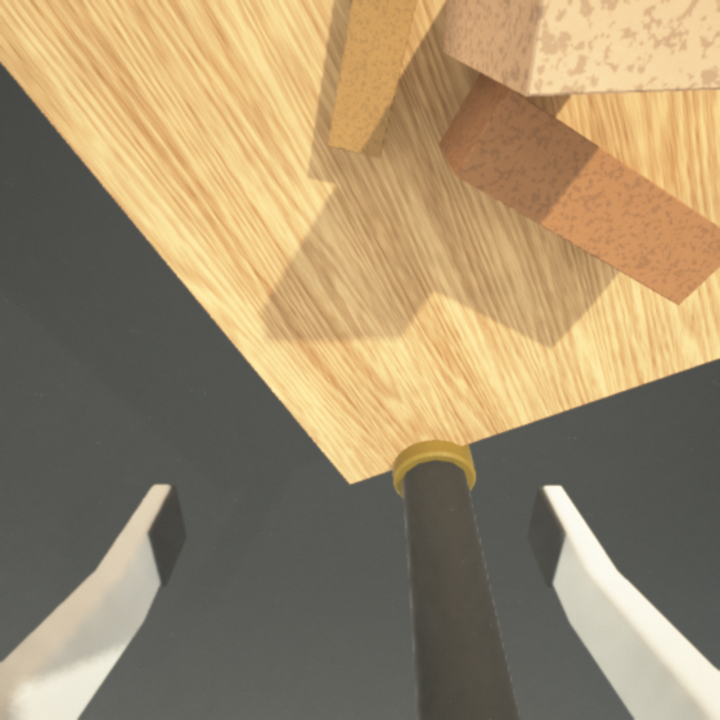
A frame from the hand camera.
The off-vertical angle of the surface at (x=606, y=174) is 90 degrees.
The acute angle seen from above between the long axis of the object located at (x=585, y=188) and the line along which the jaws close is 27 degrees.
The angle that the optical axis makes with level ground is 54 degrees.
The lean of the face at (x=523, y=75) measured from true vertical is 1 degree.
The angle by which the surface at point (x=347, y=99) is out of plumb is 90 degrees.
